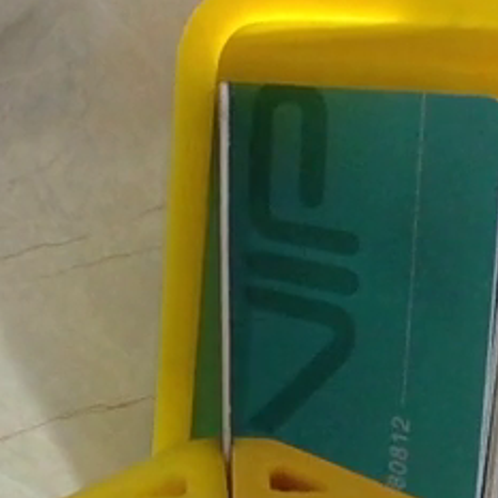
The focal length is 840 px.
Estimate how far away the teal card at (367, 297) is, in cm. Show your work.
True size ~ 3.2 cm
Edges: (229, 286), (493, 308)
Size in pixels = sqrt((493 - 229)**2 + (308 - 286)**2) = 265 px
Depth = focal length * true size / size in pixels = 840 * 3.2 / 265 = 10.1 cm
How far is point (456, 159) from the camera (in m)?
0.098
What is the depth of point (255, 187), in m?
0.105
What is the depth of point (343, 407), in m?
0.104
